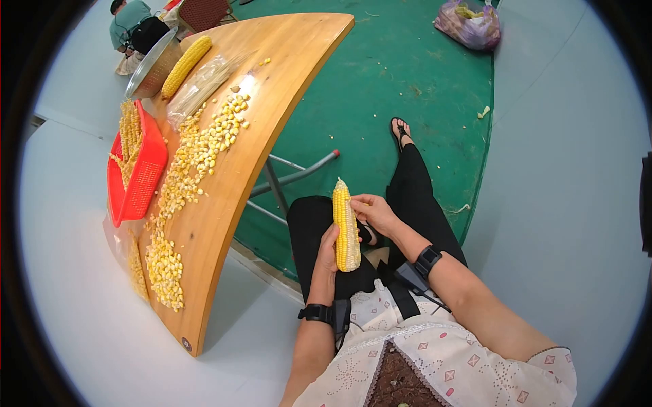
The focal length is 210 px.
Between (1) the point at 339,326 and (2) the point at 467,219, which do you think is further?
(2) the point at 467,219

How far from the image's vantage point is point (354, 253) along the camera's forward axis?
1.451ft

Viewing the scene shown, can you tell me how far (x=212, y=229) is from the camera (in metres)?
0.277

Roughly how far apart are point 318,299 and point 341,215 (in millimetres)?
183

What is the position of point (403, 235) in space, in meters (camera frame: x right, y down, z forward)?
(0.126, 0.059, 0.397)

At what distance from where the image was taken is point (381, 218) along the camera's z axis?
42.2cm

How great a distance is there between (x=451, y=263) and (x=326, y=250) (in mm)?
248

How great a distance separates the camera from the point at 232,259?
0.820 m

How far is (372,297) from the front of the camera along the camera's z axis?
38.8cm

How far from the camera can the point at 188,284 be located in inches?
11.02

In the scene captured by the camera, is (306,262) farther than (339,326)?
Yes

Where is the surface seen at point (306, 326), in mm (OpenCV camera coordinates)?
(-64, 236, 353)

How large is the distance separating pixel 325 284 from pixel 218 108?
1.338ft

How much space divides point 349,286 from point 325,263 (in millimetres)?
97

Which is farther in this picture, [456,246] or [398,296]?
[456,246]

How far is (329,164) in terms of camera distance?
1029mm

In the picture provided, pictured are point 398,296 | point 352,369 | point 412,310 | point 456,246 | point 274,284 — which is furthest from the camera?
point 274,284

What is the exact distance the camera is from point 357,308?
1.211ft

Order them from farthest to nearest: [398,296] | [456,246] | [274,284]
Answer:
[274,284]
[456,246]
[398,296]

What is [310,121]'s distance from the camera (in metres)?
1.054

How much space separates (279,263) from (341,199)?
2.347 feet

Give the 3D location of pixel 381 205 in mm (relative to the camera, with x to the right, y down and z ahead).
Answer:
(87, 0, 432)

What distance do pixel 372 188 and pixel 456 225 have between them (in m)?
0.450
